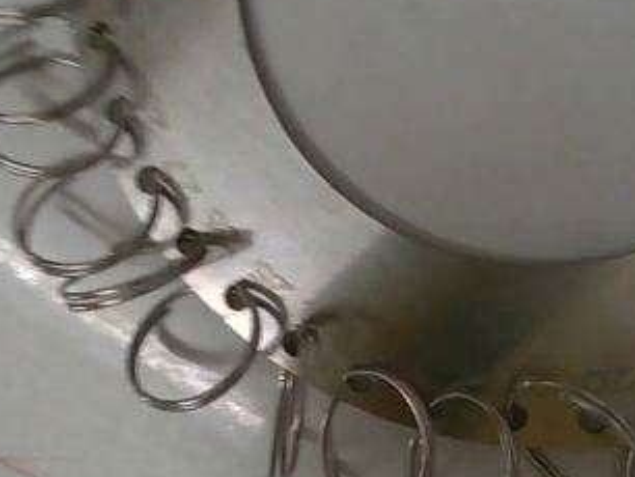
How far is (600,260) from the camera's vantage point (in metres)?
0.117

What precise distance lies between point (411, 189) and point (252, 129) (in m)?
0.026

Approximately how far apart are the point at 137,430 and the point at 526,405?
0.063 metres

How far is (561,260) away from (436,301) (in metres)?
0.019

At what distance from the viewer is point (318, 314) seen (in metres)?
0.125

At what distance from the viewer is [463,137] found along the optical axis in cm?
12.0

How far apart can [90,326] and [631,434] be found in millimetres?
85

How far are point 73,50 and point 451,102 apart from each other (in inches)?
2.33

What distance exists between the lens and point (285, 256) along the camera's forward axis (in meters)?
0.126

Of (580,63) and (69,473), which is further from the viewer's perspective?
(69,473)

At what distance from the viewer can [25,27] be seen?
0.132 meters

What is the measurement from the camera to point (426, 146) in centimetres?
12.1

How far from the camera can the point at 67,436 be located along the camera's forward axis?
136 millimetres

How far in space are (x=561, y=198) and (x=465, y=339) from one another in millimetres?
24

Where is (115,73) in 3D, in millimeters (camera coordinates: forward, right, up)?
(128, -31, 25)

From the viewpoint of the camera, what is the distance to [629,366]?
0.381 feet

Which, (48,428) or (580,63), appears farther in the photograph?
(48,428)

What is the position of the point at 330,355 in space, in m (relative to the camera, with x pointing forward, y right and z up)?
(0.125, 0.002, -0.018)

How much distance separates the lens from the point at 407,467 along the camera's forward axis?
12.3 centimetres

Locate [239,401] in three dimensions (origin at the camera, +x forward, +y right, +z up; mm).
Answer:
(129, -13, -26)
